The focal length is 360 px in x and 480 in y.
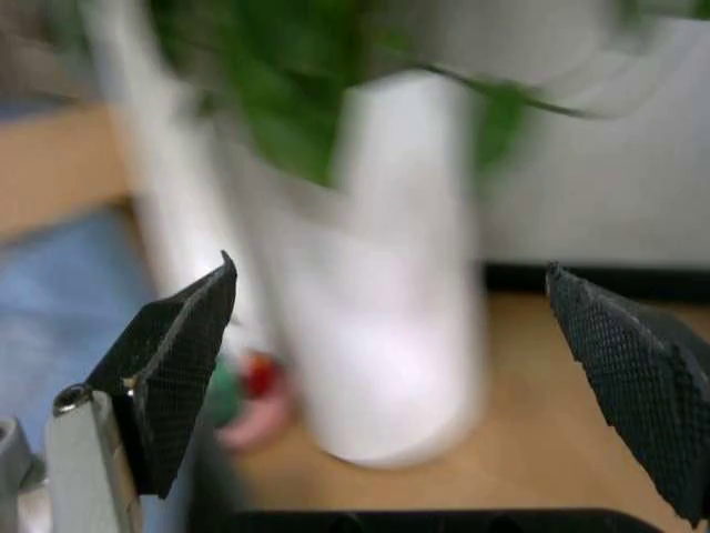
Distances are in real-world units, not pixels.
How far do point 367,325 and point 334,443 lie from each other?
0.17 m

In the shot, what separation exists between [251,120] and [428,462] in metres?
0.44

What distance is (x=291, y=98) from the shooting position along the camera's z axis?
0.35 m

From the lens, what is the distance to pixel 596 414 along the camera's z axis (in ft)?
1.71

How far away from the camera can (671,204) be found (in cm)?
63.6

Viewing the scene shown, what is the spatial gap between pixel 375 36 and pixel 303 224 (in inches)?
8.26

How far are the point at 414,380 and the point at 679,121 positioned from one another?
21.91 inches

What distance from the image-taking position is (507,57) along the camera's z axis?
2.380 ft

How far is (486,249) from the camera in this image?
0.87 m

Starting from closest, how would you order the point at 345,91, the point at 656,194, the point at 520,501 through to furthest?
the point at 345,91
the point at 520,501
the point at 656,194

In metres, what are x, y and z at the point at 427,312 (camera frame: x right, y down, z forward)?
(0.113, 0.047, 0.535)

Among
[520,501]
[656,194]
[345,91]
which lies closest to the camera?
[345,91]

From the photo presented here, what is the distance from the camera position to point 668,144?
0.62m

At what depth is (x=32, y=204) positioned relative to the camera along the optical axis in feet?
2.37

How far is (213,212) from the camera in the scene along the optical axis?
758 mm

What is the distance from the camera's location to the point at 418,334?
53.2 centimetres

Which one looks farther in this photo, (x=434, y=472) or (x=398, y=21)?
(x=434, y=472)

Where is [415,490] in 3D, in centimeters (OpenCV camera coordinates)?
(9.2, 23.5, 51.2)

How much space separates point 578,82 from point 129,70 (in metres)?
0.88

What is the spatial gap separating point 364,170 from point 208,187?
0.43 m

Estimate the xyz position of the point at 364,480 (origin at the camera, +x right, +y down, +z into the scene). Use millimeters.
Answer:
(20, 241, 551)

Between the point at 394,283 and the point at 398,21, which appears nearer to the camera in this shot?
the point at 398,21

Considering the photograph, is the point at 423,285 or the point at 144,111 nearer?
the point at 423,285
